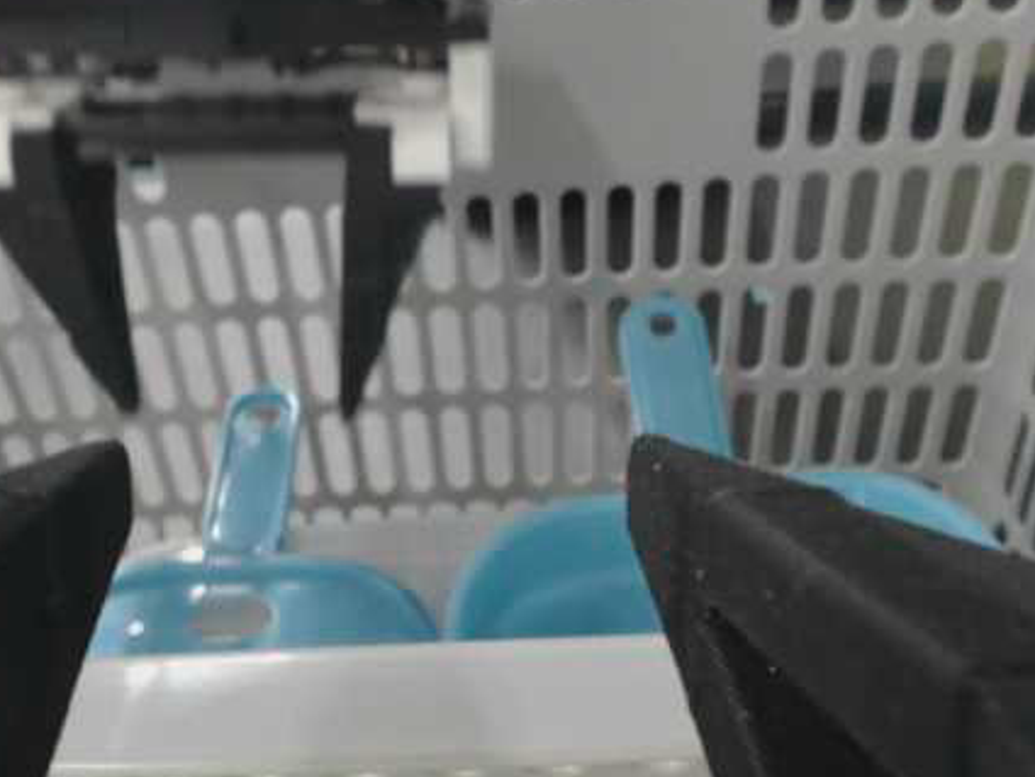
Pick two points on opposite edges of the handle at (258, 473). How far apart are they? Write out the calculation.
True span ≈ 2.5 cm
Edges: (216, 465), (293, 481)
Span in pixels = √((293 − 216)² + (481 − 465)²) = 79 px
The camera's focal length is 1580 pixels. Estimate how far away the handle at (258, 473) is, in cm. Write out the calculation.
Depth = focal length × true span / span in pixels = 1580 × 2.5 / 79 = 50.0 cm
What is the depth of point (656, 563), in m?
0.147
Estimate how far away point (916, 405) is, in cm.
52.6
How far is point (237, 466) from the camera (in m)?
0.486
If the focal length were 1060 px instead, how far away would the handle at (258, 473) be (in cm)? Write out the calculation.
Depth = focal length × true span / span in pixels = 1060 × 2.5 / 79 = 33.5 cm
